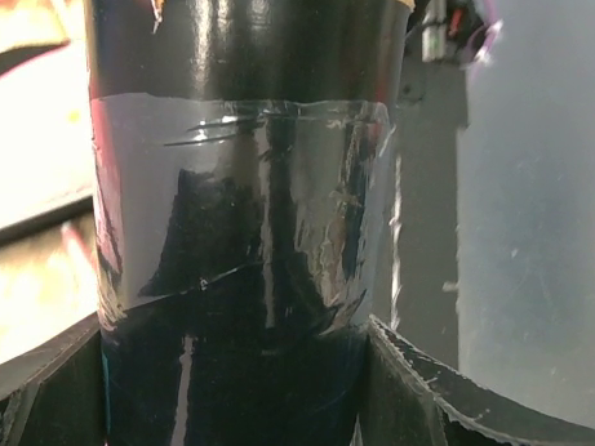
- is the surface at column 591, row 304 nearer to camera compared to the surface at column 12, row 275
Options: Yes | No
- No
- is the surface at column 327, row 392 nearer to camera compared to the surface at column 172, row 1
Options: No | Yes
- No
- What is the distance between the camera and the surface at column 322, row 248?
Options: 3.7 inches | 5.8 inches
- 3.7 inches
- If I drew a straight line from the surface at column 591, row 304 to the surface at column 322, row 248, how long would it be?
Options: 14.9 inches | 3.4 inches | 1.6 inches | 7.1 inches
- 14.9 inches
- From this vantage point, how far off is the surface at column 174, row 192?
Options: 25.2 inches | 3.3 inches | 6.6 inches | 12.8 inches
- 3.3 inches
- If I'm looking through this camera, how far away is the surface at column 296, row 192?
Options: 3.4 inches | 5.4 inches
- 3.4 inches
